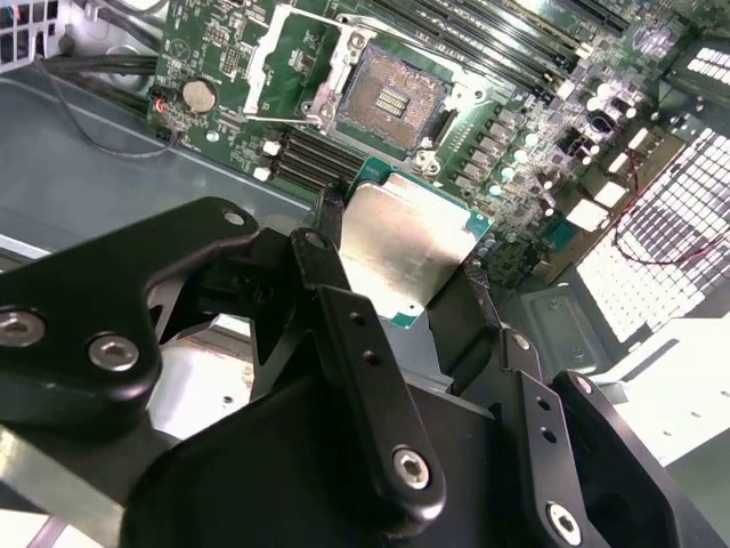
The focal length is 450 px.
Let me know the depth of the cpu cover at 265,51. 22.7 centimetres
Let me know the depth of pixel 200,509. 5.3 centimetres
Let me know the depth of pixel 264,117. 29.9 centimetres
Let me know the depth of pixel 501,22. 26.0 centimetres
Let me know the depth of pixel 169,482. 5.5 centimetres
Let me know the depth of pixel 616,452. 9.5 centimetres
